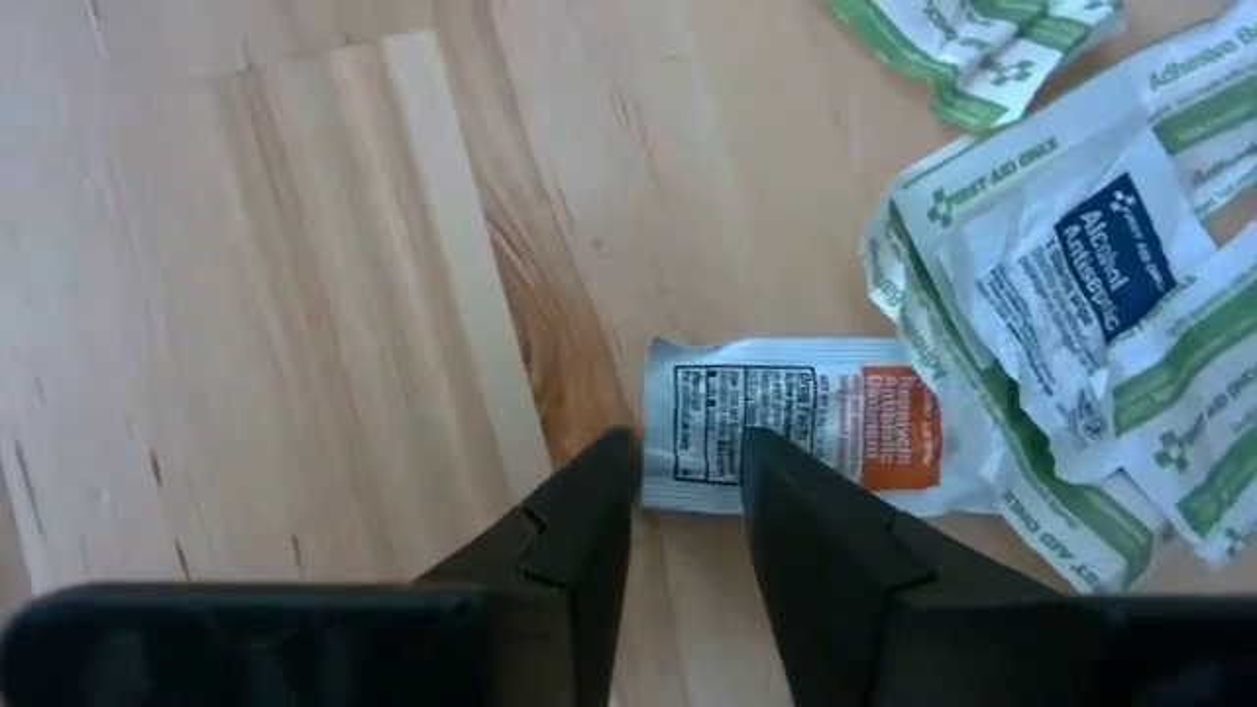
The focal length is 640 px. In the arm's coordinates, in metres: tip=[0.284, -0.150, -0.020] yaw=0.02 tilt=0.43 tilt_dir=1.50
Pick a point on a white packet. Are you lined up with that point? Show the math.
White packet: at (831, 391)
Spot straight below the gripper: (691, 469)
Error right in the picture ~ 0.017 m
Error up in the picture ~ 0.013 m
Picture right, in the arm's axes = (cos(yaw), sin(yaw)) = (cos(0.02), sin(0.02)) = (1.000, 0.020)
Picture up, in the arm's axes = (-sin(yaw), cos(yaw)) = (-0.020, 1.000)
Move = error right * picture right + error up * picture up = 0.017 * (1.000, 0.020) + 0.013 * (-0.020, 1.000) = (0.017, 0.013) m
New position = tip + move = (0.284, -0.150) + (0.017, 0.013) = (0.301, -0.137) m
Distance to move = sqrt(0.017**2 + 0.013**2) = 0.021 m
Lined up (within 0.02 m)? 0.021 >= 0.02, so no
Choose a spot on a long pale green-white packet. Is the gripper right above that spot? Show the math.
Long pale green-white packet: at (1093, 527)
Spot straight below the gripper: (691, 469)
Error right in the picture ~ 0.054 m
Error up in the picture ~ -0.006 m
Picture right, in the arm's axes = (cos(yaw), sin(yaw)) = (cos(0.02), sin(0.02)) = (1.000, 0.020)
Picture up, in the arm's axes = (-sin(yaw), cos(yaw)) = (-0.020, 1.000)
Move = error right * picture right + error up * picture up = 0.054 * (1.000, 0.020) + (-0.006) * (-0.020, 1.000) = (0.054, -0.005) m
New position = tip + move = (0.284, -0.150) + (0.054, -0.005) = (0.338, -0.155) m
Distance to move = sqrt(0.054**2 + (-0.005)**2) = 0.054 m
Lined up (within 0.02 m)? 0.054 >= 0.02, so no
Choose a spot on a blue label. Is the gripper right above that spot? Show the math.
Blue label: at (1106, 234)
Spot straight below the gripper: (691, 469)
Error right in the picture ~ 0.053 m
Error up in the picture ~ 0.033 m
Picture right, in the arm's axes = (cos(yaw), sin(yaw)) = (cos(0.02), sin(0.02)) = (1.000, 0.020)
Picture up, in the arm's axes = (-sin(yaw), cos(yaw)) = (-0.020, 1.000)
Move = error right * picture right + error up * picture up = 0.053 * (1.000, 0.020) + 0.033 * (-0.020, 1.000) = (0.052, 0.034) m
New position = tip + move = (0.284, -0.150) + (0.052, 0.034) = (0.336, -0.116) m
Distance to move = sqrt(0.052**2 + 0.034**2) = 0.062 m
Lined up (within 0.02 m)? 0.062 >= 0.02, so no
